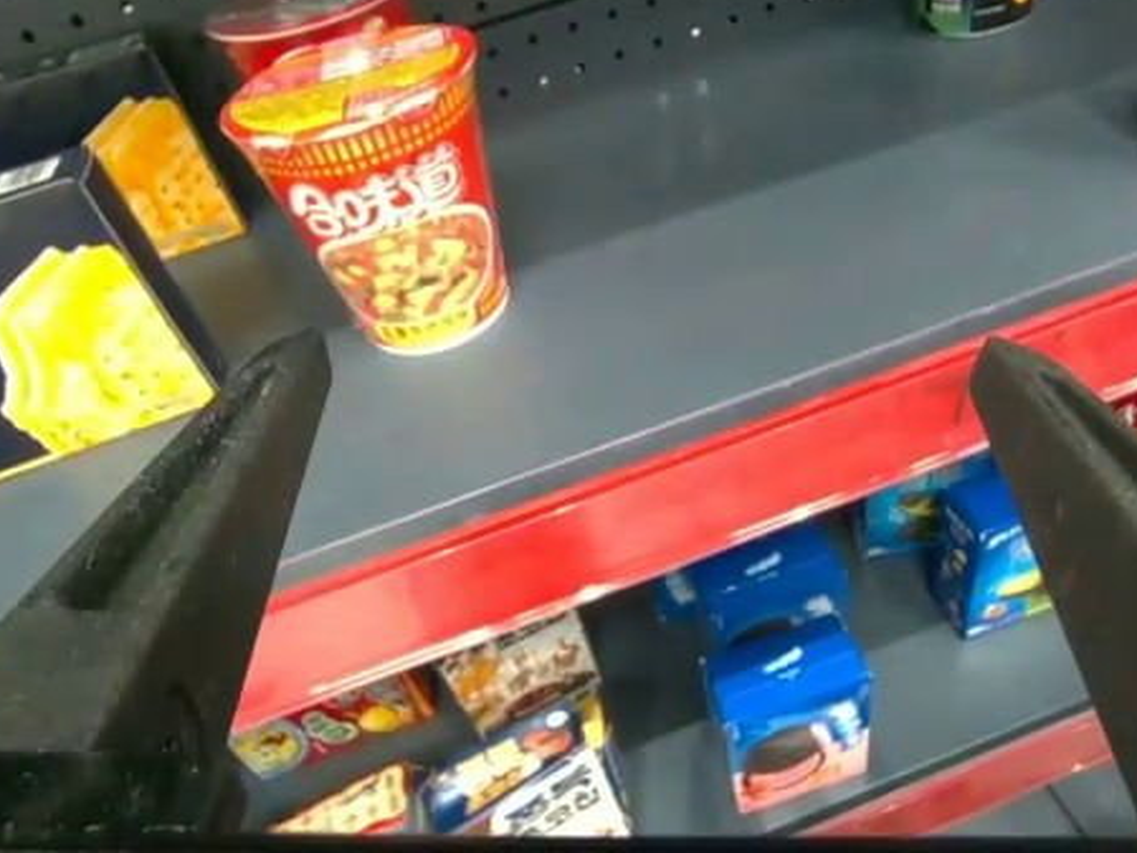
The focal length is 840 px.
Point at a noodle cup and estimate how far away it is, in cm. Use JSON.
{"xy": [370, 180], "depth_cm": 28.0}
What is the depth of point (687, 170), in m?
0.416
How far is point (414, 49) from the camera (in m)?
0.306
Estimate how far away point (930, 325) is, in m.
0.303
